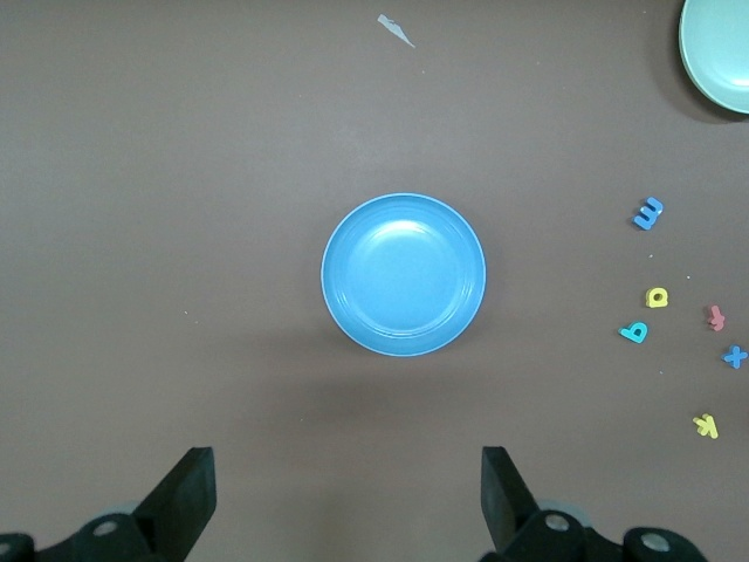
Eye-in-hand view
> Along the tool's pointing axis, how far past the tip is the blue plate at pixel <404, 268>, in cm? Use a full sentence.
In the gripper's forward direction, the gap from the tips to the blue plate at pixel <404, 268> measures 40.4 centimetres.
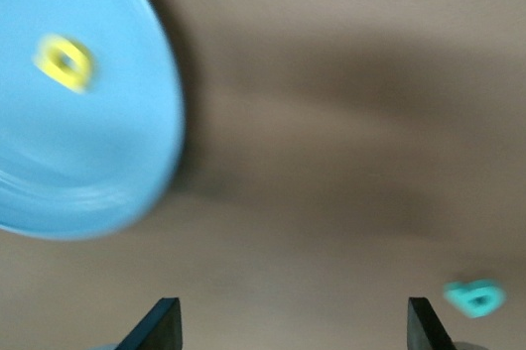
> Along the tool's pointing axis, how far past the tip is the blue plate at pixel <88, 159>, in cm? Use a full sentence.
In the gripper's forward direction, the gap from the tips to the blue plate at pixel <88, 159> measures 7.7 centimetres.
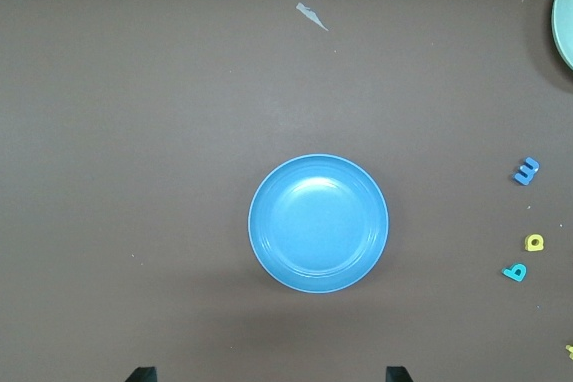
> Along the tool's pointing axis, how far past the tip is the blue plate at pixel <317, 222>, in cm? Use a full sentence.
In the gripper's forward direction, the gap from the tips to the blue plate at pixel <317, 222> measures 40.6 centimetres.
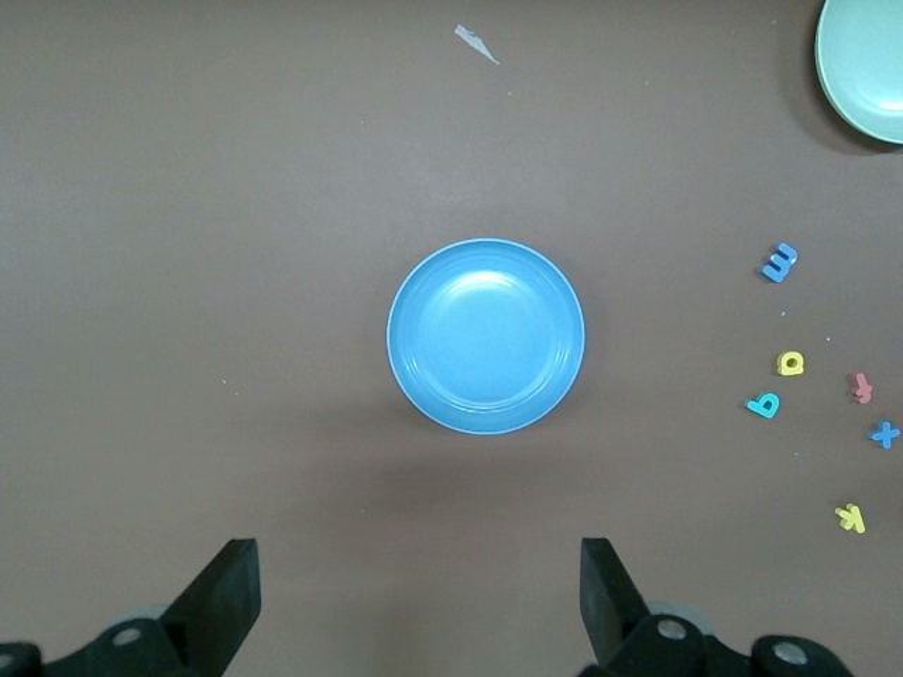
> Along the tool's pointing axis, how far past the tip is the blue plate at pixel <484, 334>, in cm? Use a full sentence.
In the gripper's forward direction, the gap from the tips to the blue plate at pixel <484, 334> measures 40.6 centimetres.
